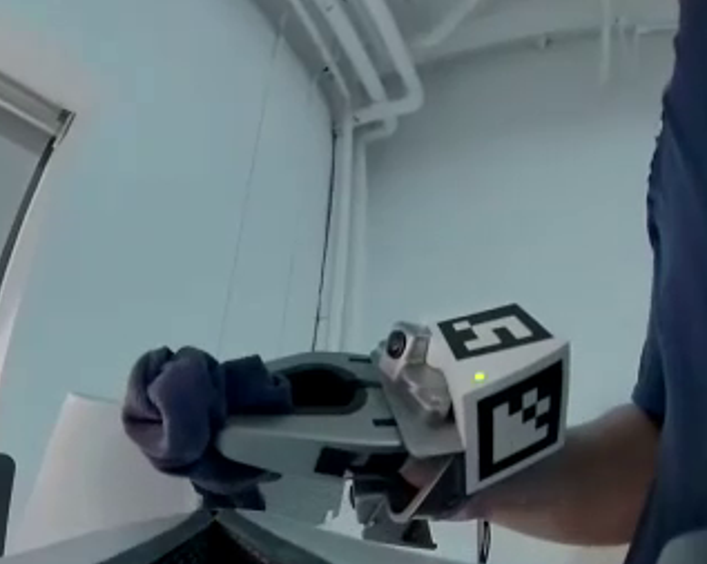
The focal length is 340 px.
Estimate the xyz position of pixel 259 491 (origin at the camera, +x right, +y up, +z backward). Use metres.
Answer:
(-0.045, -0.116, -0.159)

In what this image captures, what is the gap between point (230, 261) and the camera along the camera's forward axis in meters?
0.93

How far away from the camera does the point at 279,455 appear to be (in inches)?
5.79

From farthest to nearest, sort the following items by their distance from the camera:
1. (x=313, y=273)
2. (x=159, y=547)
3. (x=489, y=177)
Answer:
(x=489, y=177)
(x=313, y=273)
(x=159, y=547)

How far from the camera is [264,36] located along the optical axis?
130.4 centimetres

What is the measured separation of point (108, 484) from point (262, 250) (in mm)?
964

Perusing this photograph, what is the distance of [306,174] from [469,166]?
2.741ft

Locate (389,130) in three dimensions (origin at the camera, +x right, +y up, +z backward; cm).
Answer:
(22.2, 82.3, -190.1)

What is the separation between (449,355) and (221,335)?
0.79 meters

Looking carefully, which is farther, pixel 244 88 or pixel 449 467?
pixel 244 88

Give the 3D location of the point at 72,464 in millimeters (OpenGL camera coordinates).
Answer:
(-175, -117, -143)

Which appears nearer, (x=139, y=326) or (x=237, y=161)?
(x=139, y=326)

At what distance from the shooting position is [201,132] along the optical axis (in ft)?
2.92

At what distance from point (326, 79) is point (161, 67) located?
1.06 m

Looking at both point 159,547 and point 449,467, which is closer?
point 159,547

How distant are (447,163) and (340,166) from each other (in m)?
0.54

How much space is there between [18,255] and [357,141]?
1.74 meters

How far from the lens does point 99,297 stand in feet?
1.75

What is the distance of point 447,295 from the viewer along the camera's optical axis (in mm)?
1514

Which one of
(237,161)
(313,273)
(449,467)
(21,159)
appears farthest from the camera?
(313,273)

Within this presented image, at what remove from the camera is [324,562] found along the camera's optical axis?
0.06 m

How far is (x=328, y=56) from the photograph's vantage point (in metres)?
1.56

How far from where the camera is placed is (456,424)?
6.40 inches
